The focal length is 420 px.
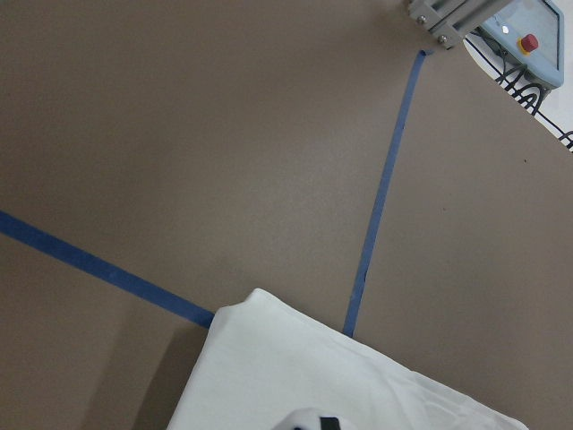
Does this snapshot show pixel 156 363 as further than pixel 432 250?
No

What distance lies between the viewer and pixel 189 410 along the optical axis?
23.0 cm

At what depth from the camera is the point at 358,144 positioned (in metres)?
0.360

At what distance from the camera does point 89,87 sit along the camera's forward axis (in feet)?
0.844

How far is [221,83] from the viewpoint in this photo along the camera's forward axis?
1.005ft

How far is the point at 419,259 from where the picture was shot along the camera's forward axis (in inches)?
14.18

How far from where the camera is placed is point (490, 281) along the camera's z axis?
39.9 centimetres

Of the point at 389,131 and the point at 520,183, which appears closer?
the point at 389,131

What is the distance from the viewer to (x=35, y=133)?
0.772ft

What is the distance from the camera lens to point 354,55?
1.277ft

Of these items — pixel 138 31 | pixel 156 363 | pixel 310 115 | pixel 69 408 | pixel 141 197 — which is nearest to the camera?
pixel 69 408

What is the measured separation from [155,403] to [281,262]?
117 millimetres

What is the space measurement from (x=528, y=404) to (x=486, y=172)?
0.750 ft

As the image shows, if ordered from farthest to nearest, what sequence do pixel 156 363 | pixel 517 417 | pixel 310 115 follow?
pixel 517 417
pixel 310 115
pixel 156 363

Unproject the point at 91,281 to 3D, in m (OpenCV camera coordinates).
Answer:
(-0.107, 0.035, 0.229)

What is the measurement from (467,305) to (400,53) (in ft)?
0.838

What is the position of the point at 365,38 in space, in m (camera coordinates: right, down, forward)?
(0.076, -0.173, 0.403)

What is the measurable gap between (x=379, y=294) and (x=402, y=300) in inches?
0.97

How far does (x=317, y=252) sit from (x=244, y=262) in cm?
6.0

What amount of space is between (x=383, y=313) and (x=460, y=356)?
0.088 metres

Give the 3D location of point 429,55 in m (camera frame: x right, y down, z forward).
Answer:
(0.152, -0.173, 0.445)

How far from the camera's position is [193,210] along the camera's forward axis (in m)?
0.269

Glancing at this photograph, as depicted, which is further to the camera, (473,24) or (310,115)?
(473,24)
